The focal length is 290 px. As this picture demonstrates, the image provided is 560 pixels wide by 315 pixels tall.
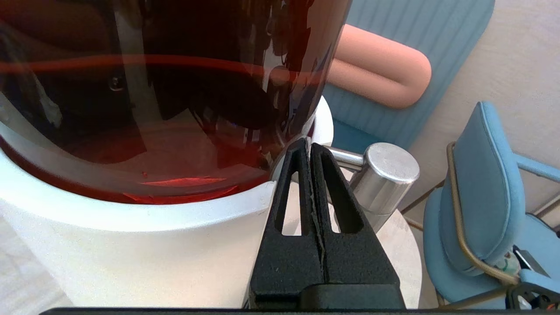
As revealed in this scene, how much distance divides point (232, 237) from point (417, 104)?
42.79 inches

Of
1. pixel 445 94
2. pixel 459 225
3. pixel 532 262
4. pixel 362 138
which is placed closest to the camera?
pixel 459 225

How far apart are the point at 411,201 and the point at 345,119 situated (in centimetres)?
49.8

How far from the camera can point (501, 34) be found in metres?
0.847

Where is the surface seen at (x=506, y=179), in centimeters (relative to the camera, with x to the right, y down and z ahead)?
(48.1, 3.9, 60.3)

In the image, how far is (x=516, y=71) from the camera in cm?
88.7

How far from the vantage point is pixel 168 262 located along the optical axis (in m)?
0.131

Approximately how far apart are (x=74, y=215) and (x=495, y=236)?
75.2 cm

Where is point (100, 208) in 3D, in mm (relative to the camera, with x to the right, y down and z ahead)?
(-70, 18, 111)

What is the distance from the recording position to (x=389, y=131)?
3.814ft

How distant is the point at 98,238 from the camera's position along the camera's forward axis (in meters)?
0.112

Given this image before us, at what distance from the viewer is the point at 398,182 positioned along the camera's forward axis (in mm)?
119

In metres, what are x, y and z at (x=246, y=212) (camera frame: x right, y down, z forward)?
(-0.015, 0.022, 0.123)

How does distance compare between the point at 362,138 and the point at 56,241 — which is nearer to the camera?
the point at 56,241

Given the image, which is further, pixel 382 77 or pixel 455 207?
pixel 382 77

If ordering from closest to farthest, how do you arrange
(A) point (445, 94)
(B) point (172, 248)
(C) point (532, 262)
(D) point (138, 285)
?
(B) point (172, 248) → (D) point (138, 285) → (C) point (532, 262) → (A) point (445, 94)

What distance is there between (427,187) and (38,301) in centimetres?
131.9

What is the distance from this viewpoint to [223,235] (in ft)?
0.419

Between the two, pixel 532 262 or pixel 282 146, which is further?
pixel 532 262

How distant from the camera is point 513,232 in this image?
22.93 inches

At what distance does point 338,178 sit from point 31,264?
0.384m

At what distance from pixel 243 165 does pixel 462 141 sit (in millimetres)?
952

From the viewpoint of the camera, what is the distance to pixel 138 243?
114 mm
